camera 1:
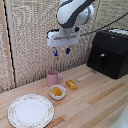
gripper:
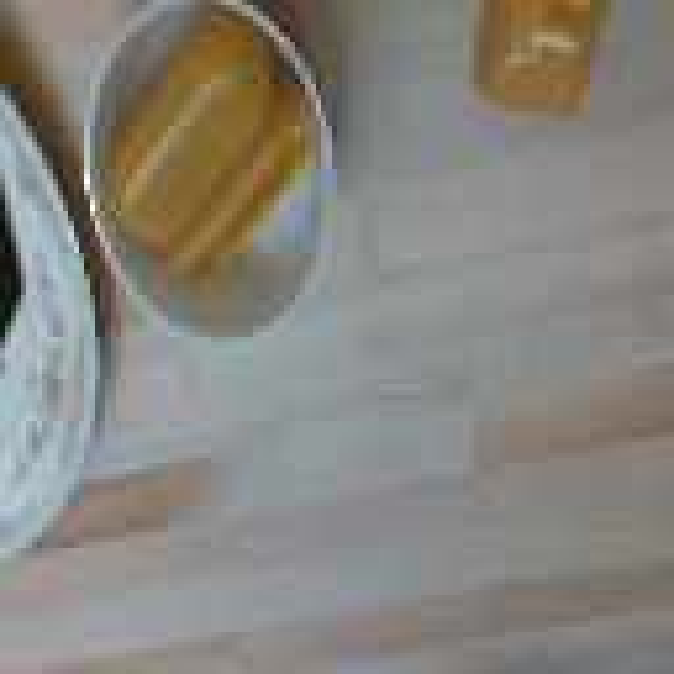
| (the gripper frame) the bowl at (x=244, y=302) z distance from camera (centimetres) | 32.5 |
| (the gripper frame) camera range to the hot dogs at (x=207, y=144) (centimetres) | 28.6 |
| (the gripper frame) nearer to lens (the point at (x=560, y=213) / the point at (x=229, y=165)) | point at (x=229, y=165) |
